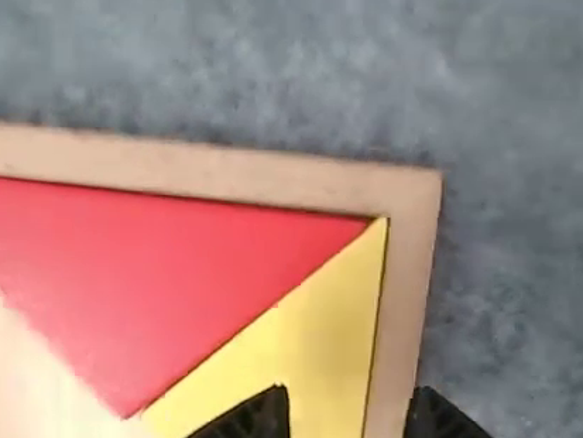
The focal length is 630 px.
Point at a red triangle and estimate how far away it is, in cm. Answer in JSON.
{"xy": [141, 273], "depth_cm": 13.0}
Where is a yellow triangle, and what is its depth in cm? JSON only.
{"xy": [323, 366], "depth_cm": 13.6}
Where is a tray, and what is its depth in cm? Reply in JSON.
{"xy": [407, 321], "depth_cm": 13.4}
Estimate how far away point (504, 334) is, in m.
0.144
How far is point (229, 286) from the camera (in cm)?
13.1
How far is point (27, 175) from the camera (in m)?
0.126
